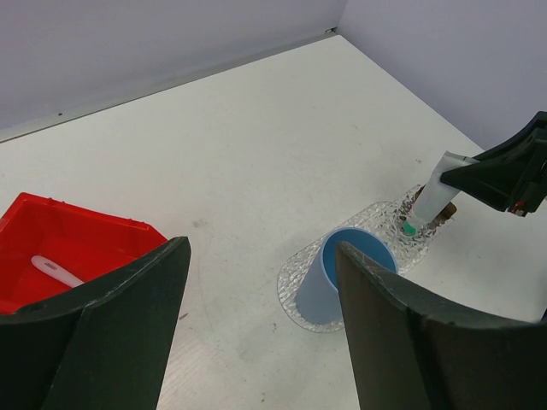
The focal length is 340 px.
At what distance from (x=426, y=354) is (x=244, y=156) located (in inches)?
20.40

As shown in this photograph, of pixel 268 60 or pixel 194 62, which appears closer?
pixel 194 62

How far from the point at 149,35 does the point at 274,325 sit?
49.6cm

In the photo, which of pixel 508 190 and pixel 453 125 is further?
pixel 453 125

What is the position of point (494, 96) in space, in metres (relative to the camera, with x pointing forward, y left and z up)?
(0.706, -0.473, 0.239)

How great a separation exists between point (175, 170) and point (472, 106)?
66.3cm

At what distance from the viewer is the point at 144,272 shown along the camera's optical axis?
4.01 inches

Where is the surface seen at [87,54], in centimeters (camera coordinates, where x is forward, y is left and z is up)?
(50.2, 27.8, 23.4)

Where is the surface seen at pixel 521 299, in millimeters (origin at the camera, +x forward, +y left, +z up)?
(539, -406, -147)

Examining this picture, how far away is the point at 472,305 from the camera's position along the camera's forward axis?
51.0 cm

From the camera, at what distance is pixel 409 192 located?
60.8cm

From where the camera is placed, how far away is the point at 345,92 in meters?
0.727

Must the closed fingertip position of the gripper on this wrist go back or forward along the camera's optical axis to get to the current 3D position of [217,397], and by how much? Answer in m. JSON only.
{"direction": "forward", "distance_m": 0.217}

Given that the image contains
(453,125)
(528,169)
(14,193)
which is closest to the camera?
(528,169)

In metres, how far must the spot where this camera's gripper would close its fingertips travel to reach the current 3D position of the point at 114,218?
0.275

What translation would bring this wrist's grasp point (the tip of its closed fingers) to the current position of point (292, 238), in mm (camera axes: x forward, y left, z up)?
(349, -36, -27)

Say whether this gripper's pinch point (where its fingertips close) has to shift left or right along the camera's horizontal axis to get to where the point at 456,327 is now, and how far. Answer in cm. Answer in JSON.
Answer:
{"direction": "right", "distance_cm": 3.5}

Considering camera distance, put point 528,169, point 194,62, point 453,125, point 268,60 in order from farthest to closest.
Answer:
point 453,125
point 268,60
point 194,62
point 528,169

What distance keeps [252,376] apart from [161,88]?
502 millimetres

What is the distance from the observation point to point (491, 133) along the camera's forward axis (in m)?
0.742

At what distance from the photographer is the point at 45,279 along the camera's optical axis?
0.382m

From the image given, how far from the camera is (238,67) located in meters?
0.683

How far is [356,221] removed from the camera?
0.542 metres

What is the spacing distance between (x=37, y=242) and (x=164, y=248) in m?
0.354

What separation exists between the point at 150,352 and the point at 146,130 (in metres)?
0.495

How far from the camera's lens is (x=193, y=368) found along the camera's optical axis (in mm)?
376
